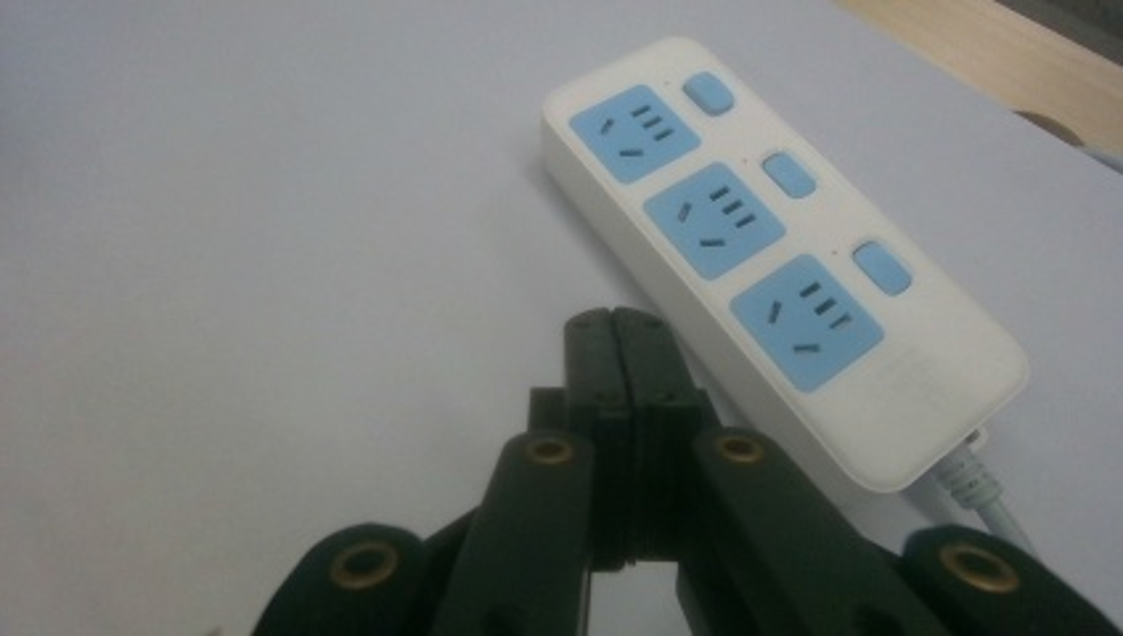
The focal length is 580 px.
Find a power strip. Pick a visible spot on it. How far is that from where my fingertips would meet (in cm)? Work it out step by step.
Where the fingertips would meet: pixel (606, 351), depth: about 11.2 cm
Power strip: pixel (864, 364), depth: about 16.3 cm
Forward = object depth - fingertip depth = 16.3 - 11.2 = 5.1 cm
Right of the fingertips: about 7.7 cm
Down from the fingertips: about 0.7 cm
Straight-line distance = sqrt(forward^2 + right^2 + down^2) = sqrt(5.1^2 + 7.7^2 + 0.7^2) = 9.3 cm
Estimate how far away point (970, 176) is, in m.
0.232
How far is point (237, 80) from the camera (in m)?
0.243
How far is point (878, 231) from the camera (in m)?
0.182
